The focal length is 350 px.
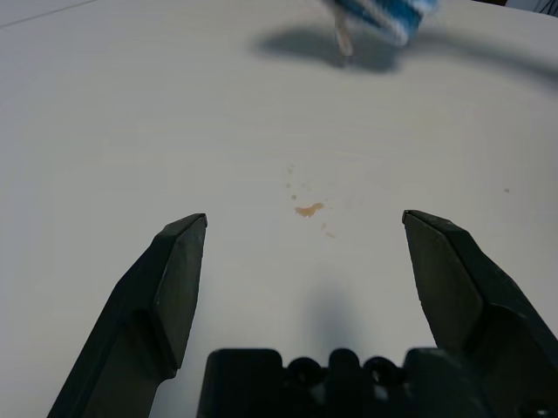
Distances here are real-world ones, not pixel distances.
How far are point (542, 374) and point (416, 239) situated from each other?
5.3 centimetres

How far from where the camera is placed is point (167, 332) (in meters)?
0.08

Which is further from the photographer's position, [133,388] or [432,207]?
[432,207]

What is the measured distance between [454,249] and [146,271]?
0.08 m

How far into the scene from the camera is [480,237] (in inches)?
9.08

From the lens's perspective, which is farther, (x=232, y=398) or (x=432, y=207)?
(x=432, y=207)

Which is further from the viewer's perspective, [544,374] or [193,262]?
[193,262]

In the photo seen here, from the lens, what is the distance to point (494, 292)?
7.8 centimetres

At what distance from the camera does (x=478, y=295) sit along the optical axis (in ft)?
0.26

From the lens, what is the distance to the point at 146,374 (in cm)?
8.1

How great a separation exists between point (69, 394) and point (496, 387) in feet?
0.29

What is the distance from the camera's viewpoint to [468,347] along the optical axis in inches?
3.26

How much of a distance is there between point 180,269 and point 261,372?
0.149 feet

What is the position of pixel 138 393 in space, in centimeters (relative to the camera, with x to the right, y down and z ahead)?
(-3.2, 4.2, 7.8)

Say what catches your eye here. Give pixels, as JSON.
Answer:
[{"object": "small amber-brown water splotch", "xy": [307, 210]}]

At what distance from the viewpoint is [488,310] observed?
76mm

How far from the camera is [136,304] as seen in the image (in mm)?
78

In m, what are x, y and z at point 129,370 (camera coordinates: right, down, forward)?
(-0.033, 0.035, 0.075)
